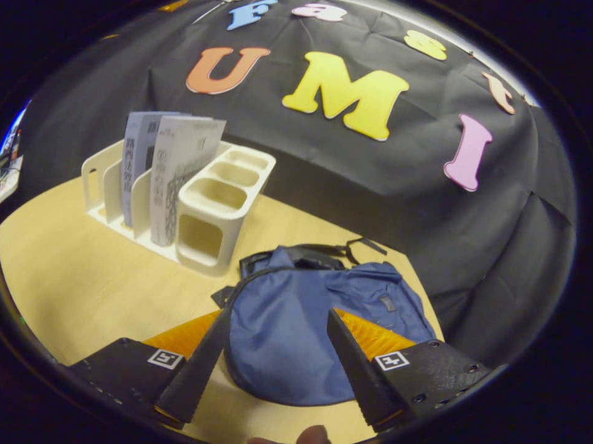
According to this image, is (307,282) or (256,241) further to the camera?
(256,241)

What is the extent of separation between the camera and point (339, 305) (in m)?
0.314

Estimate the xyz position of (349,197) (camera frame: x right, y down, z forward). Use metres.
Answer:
(0.185, -0.100, 0.683)

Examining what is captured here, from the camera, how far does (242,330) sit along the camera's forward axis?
227mm

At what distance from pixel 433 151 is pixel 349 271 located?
54.7 centimetres

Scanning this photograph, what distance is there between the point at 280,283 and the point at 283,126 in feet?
1.901

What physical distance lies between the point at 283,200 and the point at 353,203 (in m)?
0.252

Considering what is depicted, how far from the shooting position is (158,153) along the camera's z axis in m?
0.227

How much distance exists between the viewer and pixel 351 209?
0.705m

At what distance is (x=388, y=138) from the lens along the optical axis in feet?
1.877

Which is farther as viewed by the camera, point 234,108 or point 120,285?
point 234,108

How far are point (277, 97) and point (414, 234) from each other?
75.0cm

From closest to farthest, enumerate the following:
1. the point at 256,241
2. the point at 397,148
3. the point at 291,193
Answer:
the point at 256,241
the point at 397,148
the point at 291,193

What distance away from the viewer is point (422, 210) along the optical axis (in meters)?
0.641

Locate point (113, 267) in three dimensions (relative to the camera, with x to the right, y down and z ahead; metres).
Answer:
(-0.333, 0.086, 0.251)

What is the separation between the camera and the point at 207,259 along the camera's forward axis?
12.69 inches

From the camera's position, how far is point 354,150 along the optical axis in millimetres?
616

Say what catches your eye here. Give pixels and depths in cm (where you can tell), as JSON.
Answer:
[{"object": "blue schoolbag", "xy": [311, 314], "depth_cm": 27.6}, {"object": "bench", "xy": [88, 277]}]
